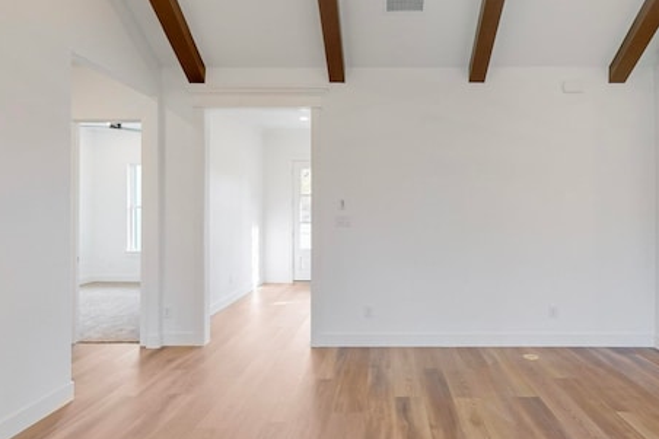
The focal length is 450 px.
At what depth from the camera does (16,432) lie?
2611 millimetres

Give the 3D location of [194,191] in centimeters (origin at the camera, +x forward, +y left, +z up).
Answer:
(439, 135, 28)

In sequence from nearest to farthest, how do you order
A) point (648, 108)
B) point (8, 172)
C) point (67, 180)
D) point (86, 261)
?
1. point (8, 172)
2. point (67, 180)
3. point (648, 108)
4. point (86, 261)

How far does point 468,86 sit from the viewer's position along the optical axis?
4.42 m

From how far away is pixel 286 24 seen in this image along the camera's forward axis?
389 cm

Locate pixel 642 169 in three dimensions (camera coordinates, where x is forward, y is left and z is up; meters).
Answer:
(4.43, -2.99, 0.48)

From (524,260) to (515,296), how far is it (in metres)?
0.36

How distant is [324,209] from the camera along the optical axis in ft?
14.5

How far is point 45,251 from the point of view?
2.85 meters

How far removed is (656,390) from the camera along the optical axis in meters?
3.42

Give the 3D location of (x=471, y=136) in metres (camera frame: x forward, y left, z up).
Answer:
(4.44, -1.39, 0.82)

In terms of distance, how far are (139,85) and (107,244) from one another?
5.86 meters

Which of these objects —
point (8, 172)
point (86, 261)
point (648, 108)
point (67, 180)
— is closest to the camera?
point (8, 172)

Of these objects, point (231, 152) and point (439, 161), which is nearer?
point (439, 161)

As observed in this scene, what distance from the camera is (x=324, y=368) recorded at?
3.85 metres

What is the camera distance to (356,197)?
14.5 feet

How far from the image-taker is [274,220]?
830cm

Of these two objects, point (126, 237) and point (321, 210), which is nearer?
point (321, 210)

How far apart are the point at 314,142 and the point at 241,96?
844 millimetres

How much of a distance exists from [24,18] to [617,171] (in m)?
5.03

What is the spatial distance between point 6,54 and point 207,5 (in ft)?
5.65

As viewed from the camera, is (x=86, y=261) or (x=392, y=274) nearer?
(x=392, y=274)

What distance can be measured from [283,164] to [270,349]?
4.56 m
